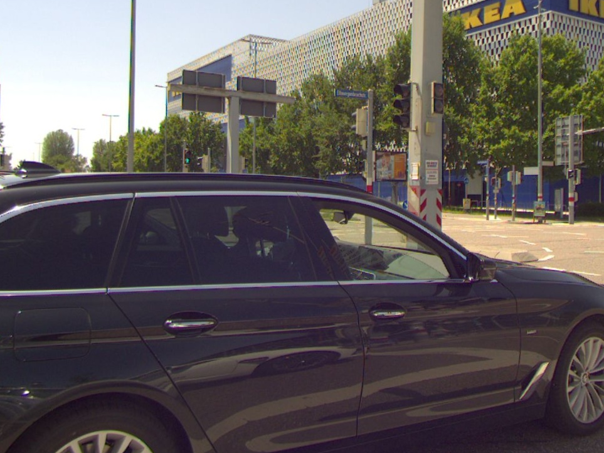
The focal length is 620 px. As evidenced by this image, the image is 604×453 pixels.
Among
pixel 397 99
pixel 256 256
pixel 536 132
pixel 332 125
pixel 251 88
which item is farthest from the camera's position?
pixel 332 125

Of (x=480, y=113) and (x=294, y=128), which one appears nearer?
(x=480, y=113)

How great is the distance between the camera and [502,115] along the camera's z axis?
5289cm

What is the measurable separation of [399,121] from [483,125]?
147 feet

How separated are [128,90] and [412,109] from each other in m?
14.5

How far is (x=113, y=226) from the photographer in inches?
97.9

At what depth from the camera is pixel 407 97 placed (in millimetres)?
11402

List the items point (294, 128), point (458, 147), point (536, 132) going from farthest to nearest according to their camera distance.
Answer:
point (294, 128), point (458, 147), point (536, 132)

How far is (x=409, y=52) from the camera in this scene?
11392 mm

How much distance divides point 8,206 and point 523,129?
51.7 metres

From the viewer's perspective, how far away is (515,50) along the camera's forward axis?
5358cm

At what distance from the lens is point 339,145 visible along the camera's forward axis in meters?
70.8

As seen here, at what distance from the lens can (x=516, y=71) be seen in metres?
52.3

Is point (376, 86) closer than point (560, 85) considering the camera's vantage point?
No

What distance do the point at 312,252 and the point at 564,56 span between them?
54.3m

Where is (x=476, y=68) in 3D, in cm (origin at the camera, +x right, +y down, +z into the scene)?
(1819, -1585, 6427)

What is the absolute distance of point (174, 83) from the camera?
2640 cm

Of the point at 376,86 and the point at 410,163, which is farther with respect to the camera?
the point at 376,86

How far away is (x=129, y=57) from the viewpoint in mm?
22600

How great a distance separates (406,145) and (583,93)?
41.9m

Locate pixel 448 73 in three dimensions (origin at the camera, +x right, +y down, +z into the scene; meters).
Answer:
(15.92, -16.11, 67.12)

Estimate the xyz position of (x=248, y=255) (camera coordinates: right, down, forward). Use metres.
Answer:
(-0.32, 0.16, 3.72)

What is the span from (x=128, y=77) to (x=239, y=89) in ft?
21.4
